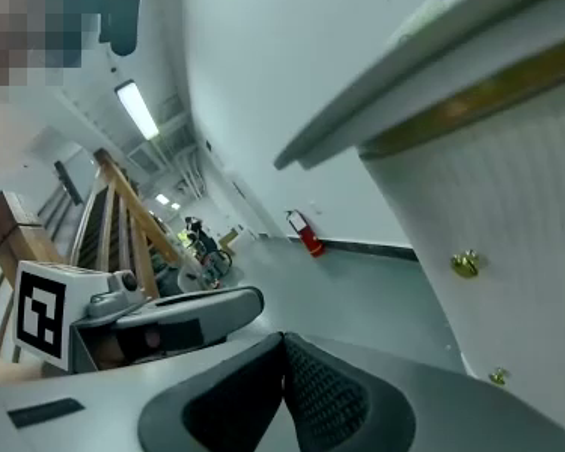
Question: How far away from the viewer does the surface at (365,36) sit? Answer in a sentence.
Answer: The distance from the camera to the surface at (365,36) is 1.8 feet.

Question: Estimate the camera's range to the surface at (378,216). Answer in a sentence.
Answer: The distance between the camera and the surface at (378,216) comes out to 3.6 feet.

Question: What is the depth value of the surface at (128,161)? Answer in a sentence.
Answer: The distance between the camera and the surface at (128,161) comes out to 10.1 feet.

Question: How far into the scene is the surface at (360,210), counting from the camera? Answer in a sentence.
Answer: The range from the camera to the surface at (360,210) is 3.9 feet.

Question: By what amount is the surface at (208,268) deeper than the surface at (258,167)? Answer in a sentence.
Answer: Relative to the camera, the surface at (208,268) is deeper than the surface at (258,167) by 4.5 feet.

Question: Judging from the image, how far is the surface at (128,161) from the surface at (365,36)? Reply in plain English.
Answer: Straight-line distance, the surface at (128,161) to the surface at (365,36): 12.1 feet.

